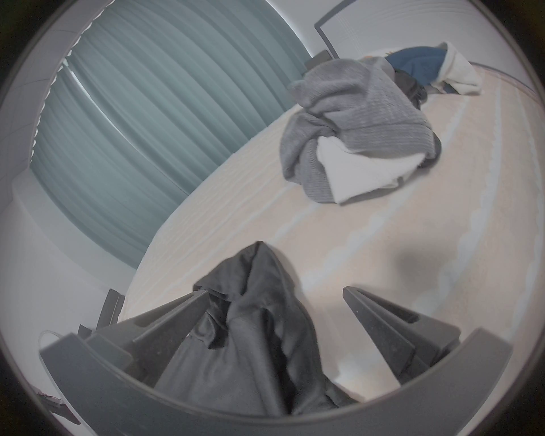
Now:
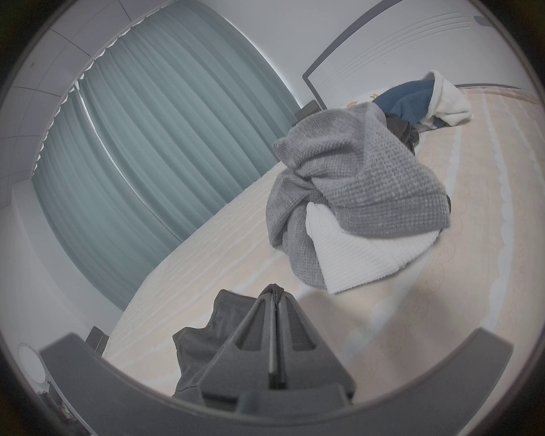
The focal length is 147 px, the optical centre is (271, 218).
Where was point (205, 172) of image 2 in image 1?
[209, 123]
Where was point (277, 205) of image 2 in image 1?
[291, 139]
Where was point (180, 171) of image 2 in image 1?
[183, 124]
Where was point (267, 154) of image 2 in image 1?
[274, 105]
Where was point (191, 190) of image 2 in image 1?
[196, 143]
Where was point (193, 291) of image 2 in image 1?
[209, 227]
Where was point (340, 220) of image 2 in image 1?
[347, 142]
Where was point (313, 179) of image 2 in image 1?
[326, 113]
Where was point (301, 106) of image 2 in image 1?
[311, 56]
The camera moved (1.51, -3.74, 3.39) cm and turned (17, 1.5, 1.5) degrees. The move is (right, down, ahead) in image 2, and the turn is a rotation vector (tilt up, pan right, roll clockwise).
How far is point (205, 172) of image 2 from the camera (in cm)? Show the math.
In image 1: (209, 123)
Lens distortion: too large to triangulate
Estimated depth ≈ 117.2 cm
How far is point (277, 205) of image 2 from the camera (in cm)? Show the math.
In image 1: (291, 139)
Lens distortion: too large to triangulate
Estimated depth ≈ 20.2 cm
